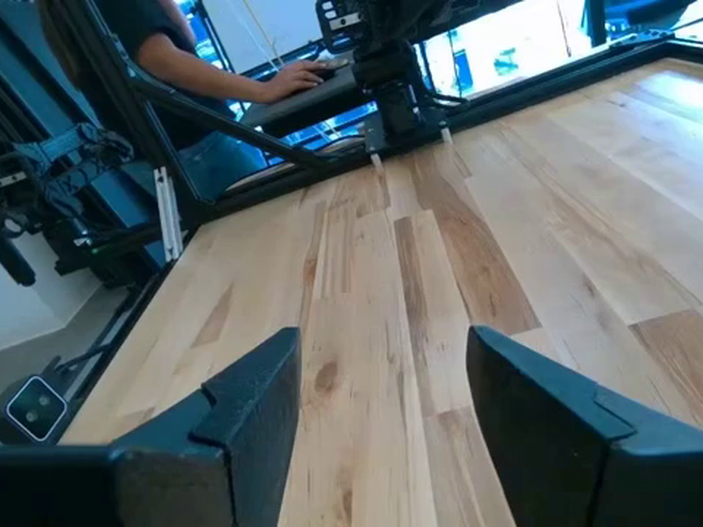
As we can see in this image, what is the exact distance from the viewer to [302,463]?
288mm

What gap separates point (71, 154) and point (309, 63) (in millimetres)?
571

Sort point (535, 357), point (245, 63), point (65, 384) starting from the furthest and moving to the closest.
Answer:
point (245, 63) > point (65, 384) > point (535, 357)

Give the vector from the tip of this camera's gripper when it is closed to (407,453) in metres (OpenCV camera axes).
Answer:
(0.023, 0.088, 0.159)

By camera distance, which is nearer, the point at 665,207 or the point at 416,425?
the point at 416,425

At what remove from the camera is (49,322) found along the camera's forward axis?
298.9 centimetres

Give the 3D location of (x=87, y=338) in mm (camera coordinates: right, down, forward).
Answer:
(-1537, 439, 2731)

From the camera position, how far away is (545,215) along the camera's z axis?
1.392ft

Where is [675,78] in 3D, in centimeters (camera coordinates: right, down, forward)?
(39.2, -22.4, 57.5)

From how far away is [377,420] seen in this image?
0.972 ft

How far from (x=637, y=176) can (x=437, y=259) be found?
0.193 meters

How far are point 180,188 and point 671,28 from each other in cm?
76.1

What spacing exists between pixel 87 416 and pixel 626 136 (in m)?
0.591

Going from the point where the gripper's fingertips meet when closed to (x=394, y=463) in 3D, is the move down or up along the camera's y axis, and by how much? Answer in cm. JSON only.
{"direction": "down", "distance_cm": 9.3}

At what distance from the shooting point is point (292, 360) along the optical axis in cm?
9.0

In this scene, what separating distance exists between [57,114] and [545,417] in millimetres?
3202

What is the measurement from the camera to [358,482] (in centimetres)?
26.3

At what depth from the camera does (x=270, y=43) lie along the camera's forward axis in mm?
2993

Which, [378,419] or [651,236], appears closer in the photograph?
[378,419]

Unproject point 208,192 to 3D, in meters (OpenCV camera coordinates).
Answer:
(-0.242, -0.120, 0.802)

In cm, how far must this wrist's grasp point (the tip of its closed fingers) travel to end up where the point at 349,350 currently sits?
25.9

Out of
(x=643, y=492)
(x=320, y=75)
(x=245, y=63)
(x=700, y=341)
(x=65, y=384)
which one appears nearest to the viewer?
(x=643, y=492)

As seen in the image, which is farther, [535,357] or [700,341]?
[700,341]

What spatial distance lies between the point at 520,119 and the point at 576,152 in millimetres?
166

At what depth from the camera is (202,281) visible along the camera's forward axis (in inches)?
22.83

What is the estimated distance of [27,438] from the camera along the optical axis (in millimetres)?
379

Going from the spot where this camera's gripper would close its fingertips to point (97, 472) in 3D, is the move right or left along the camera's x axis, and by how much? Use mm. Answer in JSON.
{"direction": "left", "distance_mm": 28}
